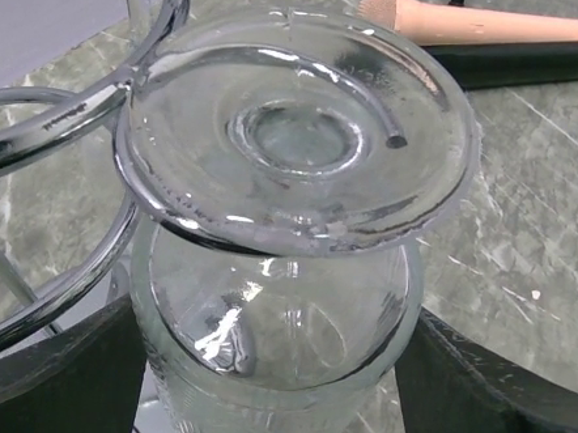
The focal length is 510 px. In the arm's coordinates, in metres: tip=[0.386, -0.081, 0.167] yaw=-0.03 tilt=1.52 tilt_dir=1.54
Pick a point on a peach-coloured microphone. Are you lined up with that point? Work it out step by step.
Peach-coloured microphone: at (424, 22)
Spot straight below the gripper: (273, 308)
Gap right in the picture ~ 0.120 m
Gap up in the picture ~ 0.364 m
Picture right, in the arm's axes = (cos(yaw), sin(yaw)) = (cos(-0.03), sin(-0.03)) = (1.000, -0.030)
Picture up, in the arm's axes = (-sin(yaw), cos(yaw)) = (0.030, 1.000)
Move = gap right * picture right + gap up * picture up = 0.120 * (1.000, -0.030) + 0.364 * (0.030, 1.000) = (0.131, 0.360) m
Target = tip + move = (0.386, -0.081) + (0.131, 0.360) = (0.517, 0.279) m
Distance to move = sqrt(0.131**2 + 0.360**2) = 0.383 m
Lined up (within 0.02 m)? 0.383 >= 0.02, so no
